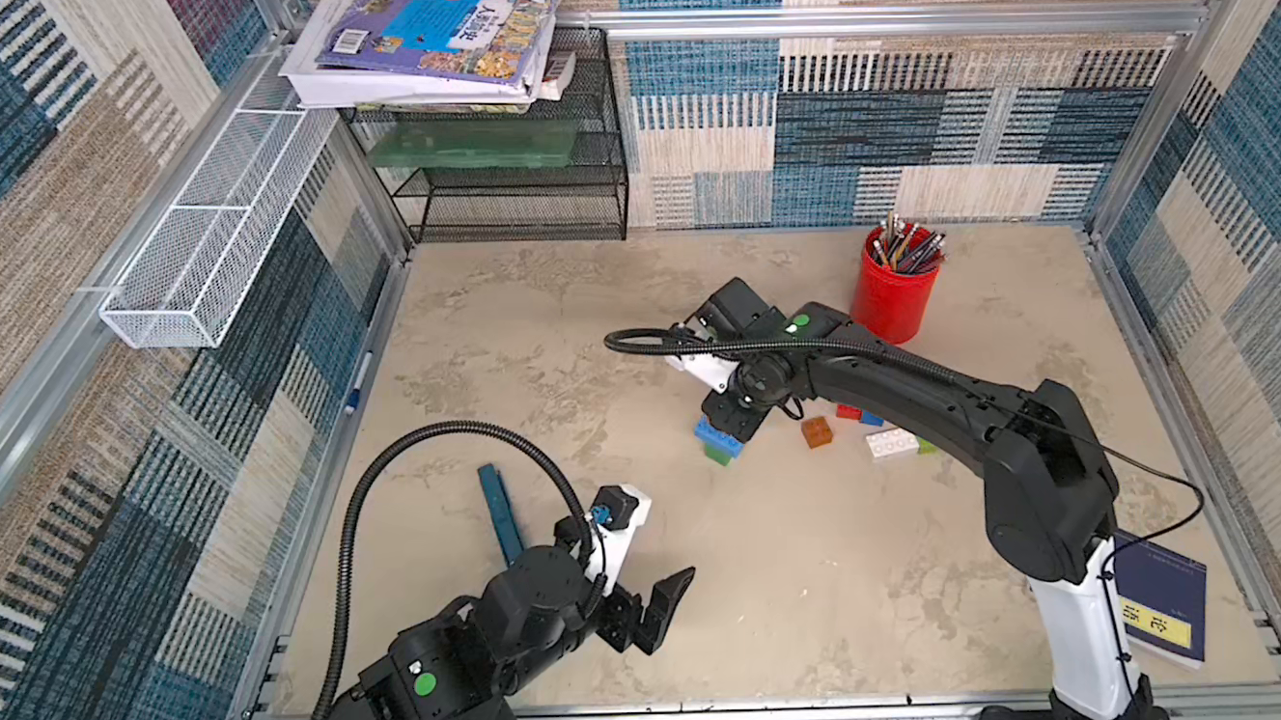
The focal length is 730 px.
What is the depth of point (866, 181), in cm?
121.7
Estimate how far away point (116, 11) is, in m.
0.696
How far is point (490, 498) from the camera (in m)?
0.907
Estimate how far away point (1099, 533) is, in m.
0.564
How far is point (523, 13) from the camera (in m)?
0.850
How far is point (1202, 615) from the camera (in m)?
0.829
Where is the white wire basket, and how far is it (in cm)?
(189, 280), 72.0 cm
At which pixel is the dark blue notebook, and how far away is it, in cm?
(1161, 597), 84.7 cm
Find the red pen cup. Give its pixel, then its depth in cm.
(898, 267), 104.6 cm
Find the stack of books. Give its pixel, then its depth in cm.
(408, 41), 80.8 cm
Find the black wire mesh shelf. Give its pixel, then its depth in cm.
(546, 166), 96.1 cm
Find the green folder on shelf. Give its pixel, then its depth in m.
(388, 143), 1.009 m
